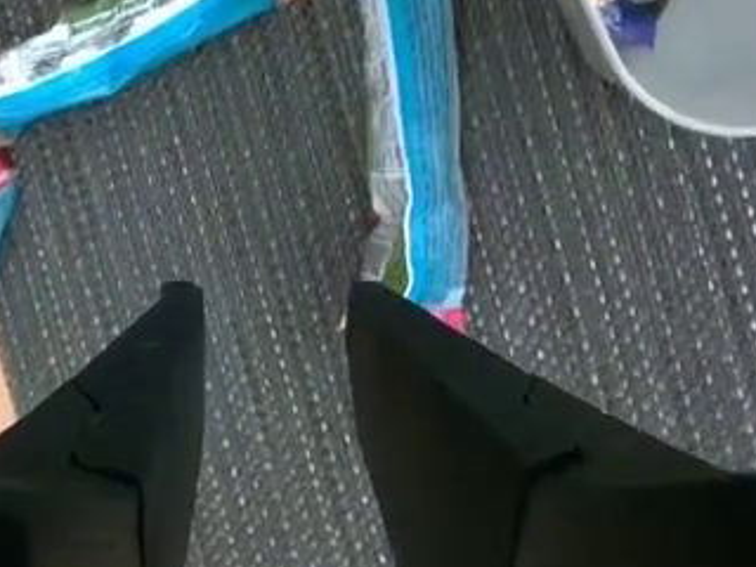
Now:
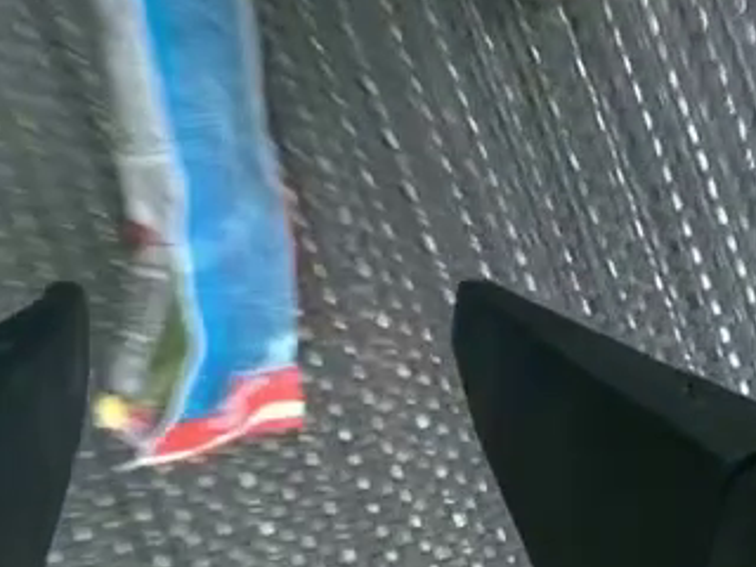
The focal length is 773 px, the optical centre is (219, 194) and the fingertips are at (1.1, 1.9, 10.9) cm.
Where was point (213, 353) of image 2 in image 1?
[416, 290]
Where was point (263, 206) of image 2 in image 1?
[454, 209]
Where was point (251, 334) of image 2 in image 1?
[438, 284]
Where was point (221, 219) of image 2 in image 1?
[429, 214]
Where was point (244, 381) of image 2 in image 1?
[432, 310]
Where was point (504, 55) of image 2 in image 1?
[619, 131]
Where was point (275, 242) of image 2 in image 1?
[459, 232]
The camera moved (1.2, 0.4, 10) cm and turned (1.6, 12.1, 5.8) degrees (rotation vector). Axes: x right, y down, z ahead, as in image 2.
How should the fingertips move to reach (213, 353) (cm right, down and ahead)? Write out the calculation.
Match in image 1: (416, 290)
Lens distortion: small
Corrected for the turn = (416, 290) rotated by (-1.6, -12.1, -5.8) degrees = (259, 297)
Parallax in y = 297 - 353 = -56 px
Pixels from centre = 297 - 194 = 103 px
Depth = (focal length × move down - pixels from centre × move ahead) / parallax = (773 × 0.4 - 103 × 10) / (-56) = (309.2 - 1030) / (-56) = -720.8 / (-56) = 12.9 cm
Right of the camera = (x - centre x) × depth / focal length = (213 - 219) × 12.9 / 773 = -0.1 cm
Down from the camera = (y - centre y) × depth / focal length = (353 - 194) × 12.9 / 773 = 2.7 cm
From the fingertips = (right, down, depth) - fingertips = (-0.1, 2.7, 12.9) - (1.1, 1.9, 10.9) = (-1.2, 0.8, 2.0) cm
Would the fingertips close on that exact spot? no
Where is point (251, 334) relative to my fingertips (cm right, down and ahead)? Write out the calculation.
Match in image 1: (438, 284)
Lens distortion: small
Corrected for the turn = (438, 284) rotated by (-1.6, -12.1, -5.8) degrees = (279, 288)
Parallax in y = 288 - 334 = -46 px
Pixels from centre = 288 - 194 = 94 px
Depth = (focal length × move down - pixels from centre × move ahead) / parallax = (773 × 0.4 - 94 × 10) / (-46) = (309.2 - 940) / (-46) = -630.8 / (-46) = 13.7 cm
Right of the camera = (x - centre x) × depth / focal length = (251 - 219) × 13.7 / 773 = 0.6 cm
Down from the camera = (y - centre y) × depth / focal length = (334 - 194) × 13.7 / 773 = 2.5 cm
From the fingertips = (right, down, depth) - fingertips = (0.6, 2.5, 13.7) - (1.1, 1.9, 10.9) = (-0.5, 0.6, 2.8) cm
Would the fingertips close on that exact spot? no
